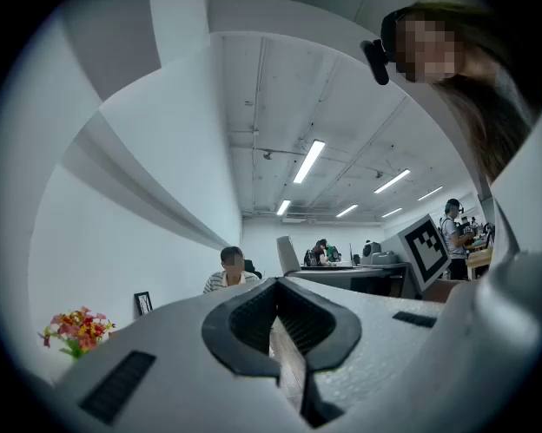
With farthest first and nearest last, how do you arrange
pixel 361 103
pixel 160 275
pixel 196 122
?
pixel 361 103 → pixel 196 122 → pixel 160 275

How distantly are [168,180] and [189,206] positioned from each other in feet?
1.053

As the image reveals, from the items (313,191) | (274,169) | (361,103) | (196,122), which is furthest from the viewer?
(313,191)

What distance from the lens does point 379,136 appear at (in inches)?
77.30

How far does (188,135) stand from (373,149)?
3402 millimetres

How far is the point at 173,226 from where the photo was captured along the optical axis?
0.926 metres

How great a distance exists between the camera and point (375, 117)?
161.3 cm

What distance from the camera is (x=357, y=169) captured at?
2.933 m

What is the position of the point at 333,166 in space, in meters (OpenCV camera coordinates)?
(1.522, -1.237, 2.912)

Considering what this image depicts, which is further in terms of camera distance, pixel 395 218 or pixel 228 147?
pixel 395 218

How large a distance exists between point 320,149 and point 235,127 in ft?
4.611

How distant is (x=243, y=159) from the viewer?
8.005 ft

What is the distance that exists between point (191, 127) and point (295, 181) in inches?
93.87

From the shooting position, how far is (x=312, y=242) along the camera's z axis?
4839 millimetres

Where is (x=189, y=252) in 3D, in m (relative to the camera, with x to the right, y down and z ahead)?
(-0.828, 0.366, 1.199)

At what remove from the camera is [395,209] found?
446.3 centimetres

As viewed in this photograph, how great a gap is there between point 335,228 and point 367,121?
13.566 ft

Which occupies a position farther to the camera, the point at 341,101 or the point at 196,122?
the point at 341,101

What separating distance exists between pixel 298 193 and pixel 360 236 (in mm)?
3546

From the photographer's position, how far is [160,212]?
759mm

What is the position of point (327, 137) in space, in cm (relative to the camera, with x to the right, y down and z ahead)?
(107.0, -151.7, 216.5)

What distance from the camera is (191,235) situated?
1.258 meters

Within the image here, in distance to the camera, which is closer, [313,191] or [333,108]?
[333,108]
